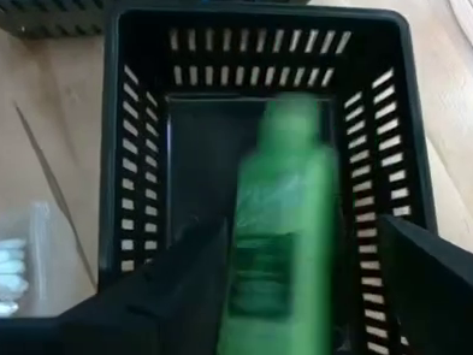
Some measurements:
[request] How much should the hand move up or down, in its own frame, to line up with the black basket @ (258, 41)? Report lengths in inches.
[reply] Up by 1.9 inches.
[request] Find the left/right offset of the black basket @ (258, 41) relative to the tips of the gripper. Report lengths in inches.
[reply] Left by 0.7 inches.
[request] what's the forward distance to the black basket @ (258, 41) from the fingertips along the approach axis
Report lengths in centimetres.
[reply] About 6.7 centimetres.
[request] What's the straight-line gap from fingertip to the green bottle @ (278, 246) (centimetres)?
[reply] About 3.1 centimetres.
